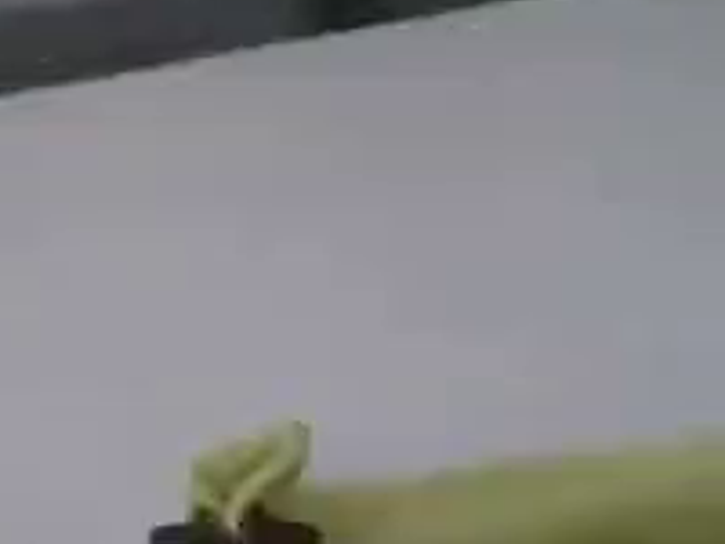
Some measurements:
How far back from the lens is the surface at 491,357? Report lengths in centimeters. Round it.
36 centimeters
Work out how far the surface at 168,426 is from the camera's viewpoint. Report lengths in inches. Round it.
13 inches
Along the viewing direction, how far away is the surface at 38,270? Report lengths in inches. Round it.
16 inches
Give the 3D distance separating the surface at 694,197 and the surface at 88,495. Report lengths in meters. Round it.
0.26 meters
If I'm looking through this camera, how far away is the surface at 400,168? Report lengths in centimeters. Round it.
48 centimeters
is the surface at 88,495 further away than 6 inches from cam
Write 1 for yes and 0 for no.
1
